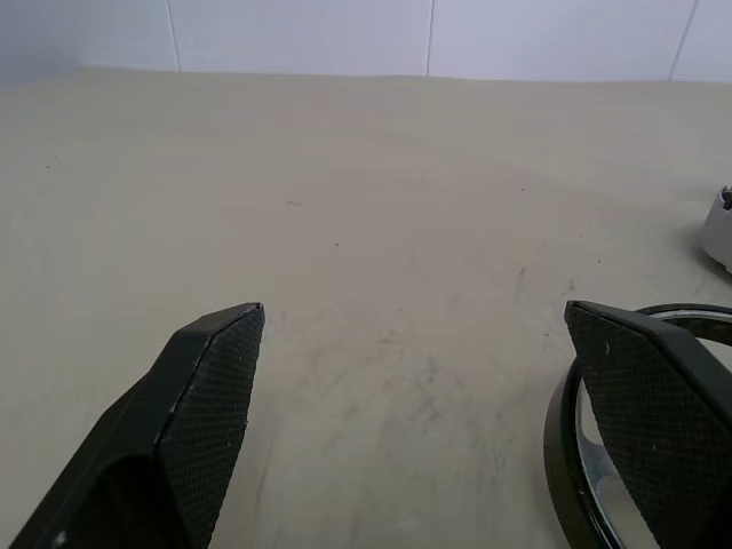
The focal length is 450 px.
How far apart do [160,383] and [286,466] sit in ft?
0.238

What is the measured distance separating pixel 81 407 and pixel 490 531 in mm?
123

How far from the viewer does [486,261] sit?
0.215 metres

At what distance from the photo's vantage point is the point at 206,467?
69mm

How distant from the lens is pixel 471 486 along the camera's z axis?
0.407ft

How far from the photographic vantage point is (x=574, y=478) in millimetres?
99

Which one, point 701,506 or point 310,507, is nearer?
point 701,506

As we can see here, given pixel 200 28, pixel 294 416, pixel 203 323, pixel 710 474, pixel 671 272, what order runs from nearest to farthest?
pixel 710 474
pixel 203 323
pixel 294 416
pixel 671 272
pixel 200 28

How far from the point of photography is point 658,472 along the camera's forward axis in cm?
7.0

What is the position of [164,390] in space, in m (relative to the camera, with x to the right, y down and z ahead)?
(-0.029, 0.017, 0.064)

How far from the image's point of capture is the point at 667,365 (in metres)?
0.068

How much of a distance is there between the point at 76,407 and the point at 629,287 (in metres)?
0.219

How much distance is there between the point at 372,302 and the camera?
18.8 centimetres

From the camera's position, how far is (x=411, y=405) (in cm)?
14.6

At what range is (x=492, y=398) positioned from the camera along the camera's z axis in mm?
148

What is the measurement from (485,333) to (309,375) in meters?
0.069

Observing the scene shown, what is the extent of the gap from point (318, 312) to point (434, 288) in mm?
51

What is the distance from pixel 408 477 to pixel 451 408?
28 mm

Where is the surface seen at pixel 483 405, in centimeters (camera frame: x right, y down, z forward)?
(3.8, 4.3, 14.6)

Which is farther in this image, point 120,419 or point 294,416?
point 294,416

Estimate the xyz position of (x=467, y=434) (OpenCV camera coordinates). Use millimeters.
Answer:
(31, 49, 138)

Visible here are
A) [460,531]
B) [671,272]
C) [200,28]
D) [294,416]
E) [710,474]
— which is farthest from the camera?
[200,28]

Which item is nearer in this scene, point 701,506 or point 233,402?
point 701,506
